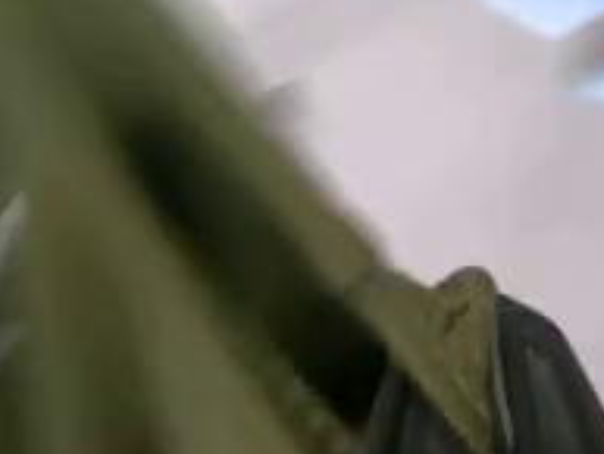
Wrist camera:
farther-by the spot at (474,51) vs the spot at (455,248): 0.2 meters
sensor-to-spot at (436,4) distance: 1.4 meters
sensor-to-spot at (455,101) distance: 1.3 meters
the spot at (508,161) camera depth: 1.3 meters
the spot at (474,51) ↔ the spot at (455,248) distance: 0.3 meters
